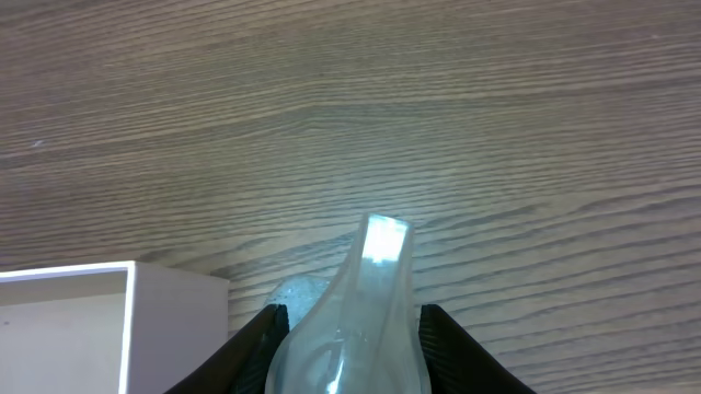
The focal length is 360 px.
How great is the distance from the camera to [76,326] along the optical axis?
0.24 metres

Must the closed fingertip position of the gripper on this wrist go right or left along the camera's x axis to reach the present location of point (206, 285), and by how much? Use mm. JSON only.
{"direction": "left", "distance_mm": 83}

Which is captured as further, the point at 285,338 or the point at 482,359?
the point at 285,338

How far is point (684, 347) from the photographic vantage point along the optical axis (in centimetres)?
21.4

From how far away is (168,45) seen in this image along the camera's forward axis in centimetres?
31.2

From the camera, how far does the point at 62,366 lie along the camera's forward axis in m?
0.23

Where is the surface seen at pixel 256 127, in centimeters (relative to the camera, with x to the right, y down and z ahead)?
(-7.1, -5.4, 28.0)

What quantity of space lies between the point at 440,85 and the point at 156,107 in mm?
233

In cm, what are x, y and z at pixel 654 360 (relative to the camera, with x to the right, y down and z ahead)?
(18.5, 10.0, 21.2)

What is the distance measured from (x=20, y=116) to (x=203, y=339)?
0.877 feet

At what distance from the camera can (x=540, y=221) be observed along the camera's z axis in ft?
0.80

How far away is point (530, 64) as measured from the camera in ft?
0.92

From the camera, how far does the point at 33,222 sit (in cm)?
26.8

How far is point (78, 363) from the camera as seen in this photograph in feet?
0.76

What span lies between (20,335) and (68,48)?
24.3cm

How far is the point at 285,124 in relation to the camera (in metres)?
0.28

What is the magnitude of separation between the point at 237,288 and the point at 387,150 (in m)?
0.14

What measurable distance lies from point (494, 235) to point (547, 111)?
10.8 cm

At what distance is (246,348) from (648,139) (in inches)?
12.21

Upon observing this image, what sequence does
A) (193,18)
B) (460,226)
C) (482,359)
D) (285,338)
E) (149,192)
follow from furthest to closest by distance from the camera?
(193,18) → (149,192) → (460,226) → (285,338) → (482,359)

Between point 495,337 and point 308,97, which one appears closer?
point 495,337

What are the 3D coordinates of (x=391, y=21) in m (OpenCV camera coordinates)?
(0.038, -0.149, 0.302)

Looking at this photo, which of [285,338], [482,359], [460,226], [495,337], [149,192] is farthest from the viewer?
[149,192]

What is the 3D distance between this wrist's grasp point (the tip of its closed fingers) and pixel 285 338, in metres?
0.02

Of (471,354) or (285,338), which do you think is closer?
(471,354)

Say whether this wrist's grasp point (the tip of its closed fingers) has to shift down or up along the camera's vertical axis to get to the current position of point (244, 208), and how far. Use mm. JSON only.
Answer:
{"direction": "up", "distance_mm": 25}

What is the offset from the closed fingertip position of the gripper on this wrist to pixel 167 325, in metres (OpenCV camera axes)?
(-0.083, 0.025, 0.068)
